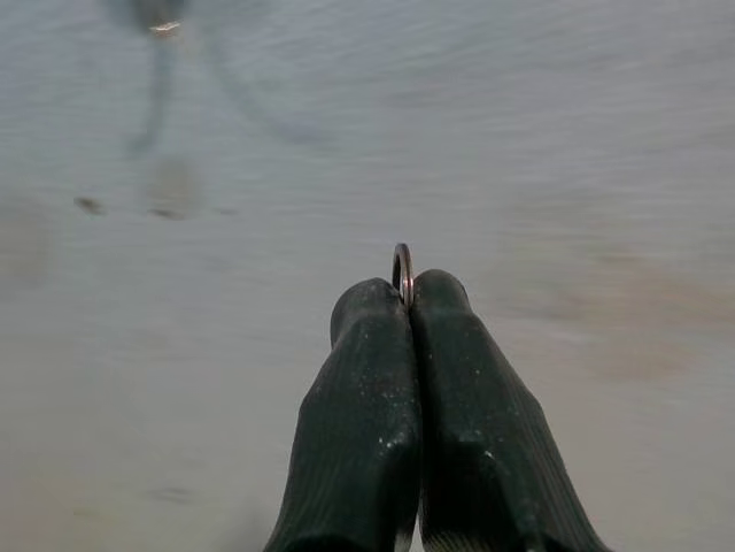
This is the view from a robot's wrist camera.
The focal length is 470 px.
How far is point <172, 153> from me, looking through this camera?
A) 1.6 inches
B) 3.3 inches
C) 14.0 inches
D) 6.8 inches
D

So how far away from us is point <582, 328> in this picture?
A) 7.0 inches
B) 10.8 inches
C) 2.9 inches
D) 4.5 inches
A

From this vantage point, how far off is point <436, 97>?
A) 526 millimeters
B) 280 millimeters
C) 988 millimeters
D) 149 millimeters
D

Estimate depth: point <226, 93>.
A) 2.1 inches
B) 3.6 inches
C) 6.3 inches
C

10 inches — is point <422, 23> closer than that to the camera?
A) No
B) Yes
B

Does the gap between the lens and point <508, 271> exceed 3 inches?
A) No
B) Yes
B

